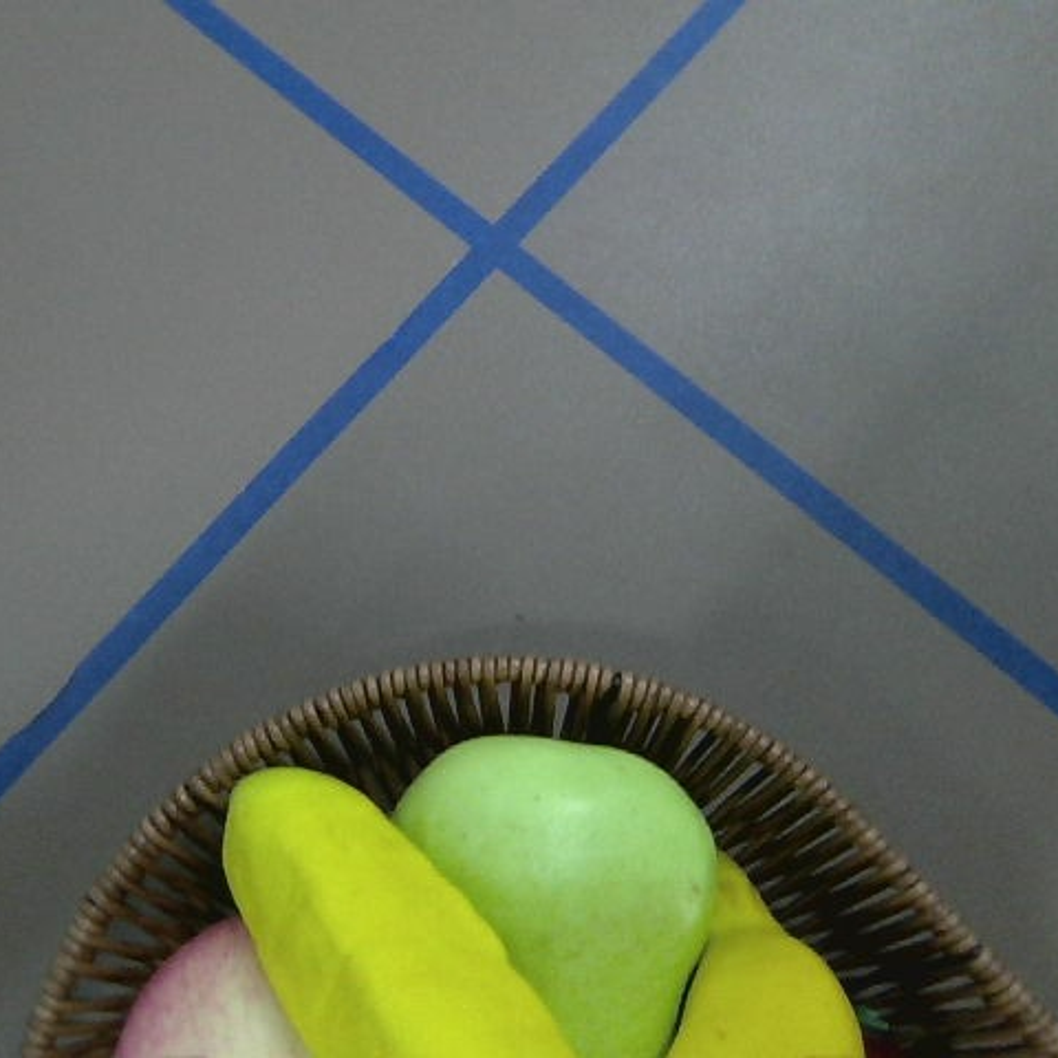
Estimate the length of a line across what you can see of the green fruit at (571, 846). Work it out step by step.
Actual span ≈ 6.8 cm
Edges: (486, 736), (684, 990)
Apparent span = √((684 − 486)² + (990 − 736)²) = 322 px
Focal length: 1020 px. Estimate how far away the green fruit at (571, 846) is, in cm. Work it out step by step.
Depth = focal length × actual span ÷ apparent span = 1020 × 6.8 ÷ 322 = 21.5 cm
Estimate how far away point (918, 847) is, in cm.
28.2
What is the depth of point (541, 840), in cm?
21.3
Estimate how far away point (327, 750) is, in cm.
25.6
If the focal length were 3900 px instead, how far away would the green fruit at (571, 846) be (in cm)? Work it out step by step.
Depth = focal length × actual span ÷ apparent span = 3900 × 6.8 ÷ 322 = 82.4 cm
